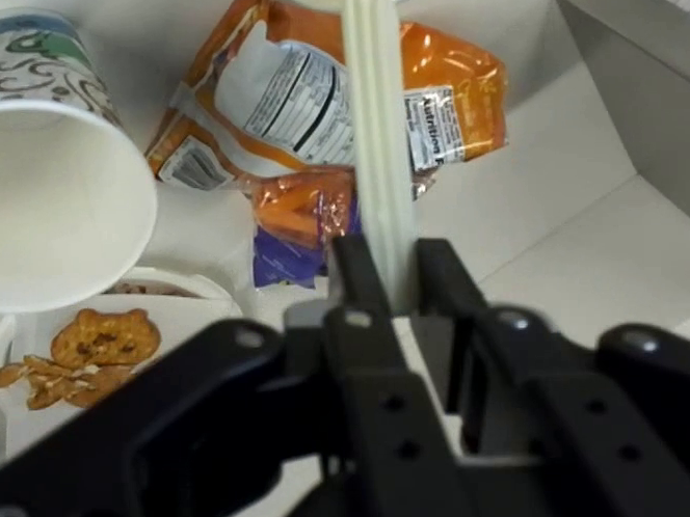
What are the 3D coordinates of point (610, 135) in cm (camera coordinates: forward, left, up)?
(47.6, -15.7, 7.4)

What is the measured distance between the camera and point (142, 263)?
412 mm

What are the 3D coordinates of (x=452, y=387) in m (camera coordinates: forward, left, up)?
(0.151, -0.020, -0.025)

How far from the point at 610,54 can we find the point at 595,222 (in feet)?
0.48

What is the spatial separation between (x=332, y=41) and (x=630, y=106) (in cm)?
19.1

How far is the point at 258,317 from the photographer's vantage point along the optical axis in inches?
18.61

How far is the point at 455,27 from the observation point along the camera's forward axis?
1.276 ft

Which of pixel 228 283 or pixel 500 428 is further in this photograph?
pixel 228 283

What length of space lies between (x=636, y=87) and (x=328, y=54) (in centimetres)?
16.9

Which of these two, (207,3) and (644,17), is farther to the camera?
(644,17)

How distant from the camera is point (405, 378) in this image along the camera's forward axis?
0.355 ft

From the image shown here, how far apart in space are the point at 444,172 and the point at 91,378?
237 mm

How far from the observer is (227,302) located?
44.0 cm

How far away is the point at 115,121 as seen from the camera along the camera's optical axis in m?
0.25

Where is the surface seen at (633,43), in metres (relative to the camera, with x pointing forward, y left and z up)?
(0.350, -0.126, 0.096)

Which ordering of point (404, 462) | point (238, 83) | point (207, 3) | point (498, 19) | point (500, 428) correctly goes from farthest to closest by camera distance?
point (498, 19) > point (207, 3) > point (238, 83) > point (500, 428) > point (404, 462)

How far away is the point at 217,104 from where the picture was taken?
0.32 meters

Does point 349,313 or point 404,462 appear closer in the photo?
point 404,462

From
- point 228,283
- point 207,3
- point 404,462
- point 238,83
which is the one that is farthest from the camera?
point 228,283

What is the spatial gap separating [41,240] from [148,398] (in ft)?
0.66

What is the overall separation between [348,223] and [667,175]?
19.2 centimetres

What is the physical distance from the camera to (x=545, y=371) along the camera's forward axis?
116mm

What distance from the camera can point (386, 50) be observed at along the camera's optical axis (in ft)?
0.61
